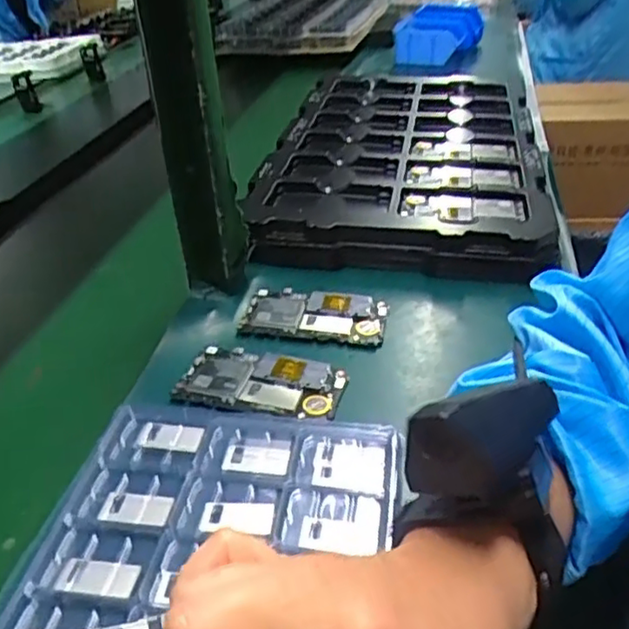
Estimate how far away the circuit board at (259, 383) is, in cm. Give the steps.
Opposite edges: (185, 373), (340, 398)
True span ≈ 12.2 cm
Apparent span = sqrt((340 - 185)^2 + (398 - 373)^2) = 157 px
Focal length ≈ 650 px
Distance from the camera = focal length * true span / apparent span = 650 * 12.2 / 157 = 50.5 cm
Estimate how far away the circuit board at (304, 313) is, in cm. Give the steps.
Opposite edges: (246, 309), (386, 323)
True span ≈ 12.5 cm
Apparent span = sqrt((386 - 246)^2 + (323 - 309)^2) = 141 px
Distance from the camera = focal length * true span / apparent span = 650 * 12.5 / 141 = 57.6 cm
